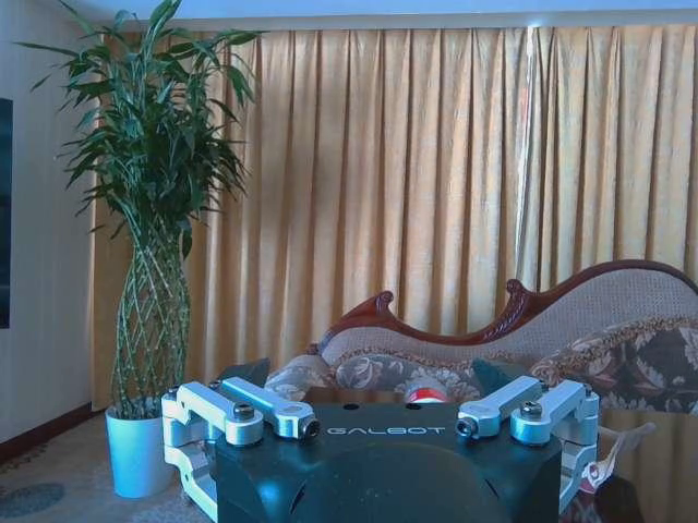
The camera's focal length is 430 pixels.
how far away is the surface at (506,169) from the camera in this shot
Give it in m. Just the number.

2.379

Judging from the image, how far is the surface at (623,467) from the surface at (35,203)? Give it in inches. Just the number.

104.6

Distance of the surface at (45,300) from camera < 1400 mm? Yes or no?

no

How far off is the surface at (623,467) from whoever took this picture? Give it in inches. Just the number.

19.6

